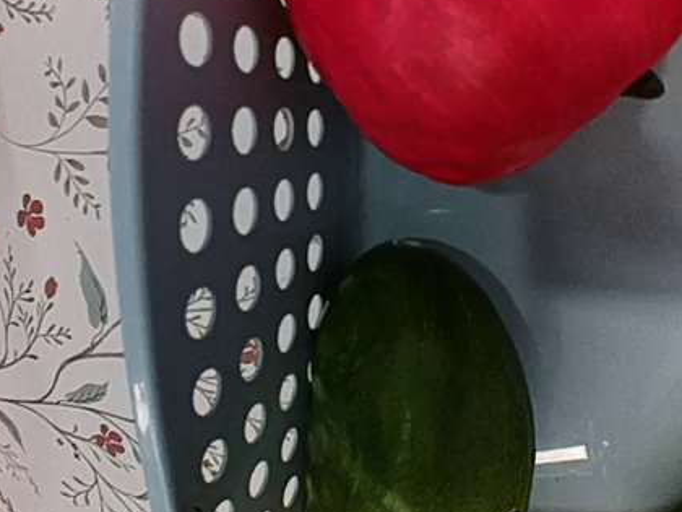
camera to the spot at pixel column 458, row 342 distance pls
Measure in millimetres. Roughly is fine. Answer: 108 millimeters.
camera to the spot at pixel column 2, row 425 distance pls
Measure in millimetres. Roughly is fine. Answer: 230 millimeters.
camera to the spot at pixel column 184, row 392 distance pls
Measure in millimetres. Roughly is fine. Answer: 85 millimeters.
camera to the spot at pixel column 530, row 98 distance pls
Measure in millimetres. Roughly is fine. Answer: 68 millimeters.
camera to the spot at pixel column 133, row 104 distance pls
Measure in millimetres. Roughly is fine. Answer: 69 millimeters.
